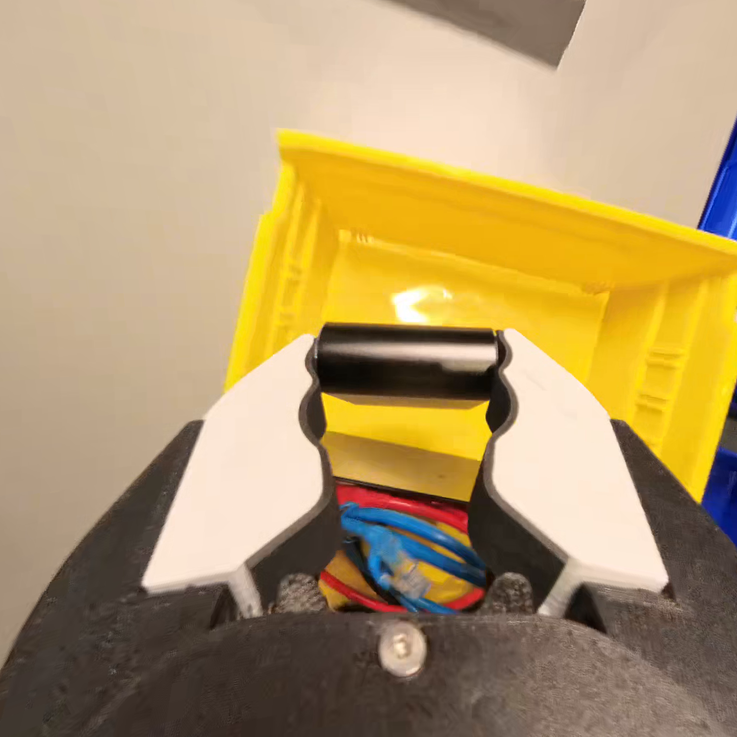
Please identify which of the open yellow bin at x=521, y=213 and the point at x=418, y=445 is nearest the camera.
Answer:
the open yellow bin at x=521, y=213
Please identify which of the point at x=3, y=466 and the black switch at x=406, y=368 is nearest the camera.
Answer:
the black switch at x=406, y=368
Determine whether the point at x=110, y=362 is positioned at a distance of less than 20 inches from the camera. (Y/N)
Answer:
Y
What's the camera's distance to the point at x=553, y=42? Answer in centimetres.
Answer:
~24.9 centimetres
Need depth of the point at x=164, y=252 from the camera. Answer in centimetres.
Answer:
~27.7 centimetres
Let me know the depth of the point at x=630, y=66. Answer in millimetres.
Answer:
~246 millimetres
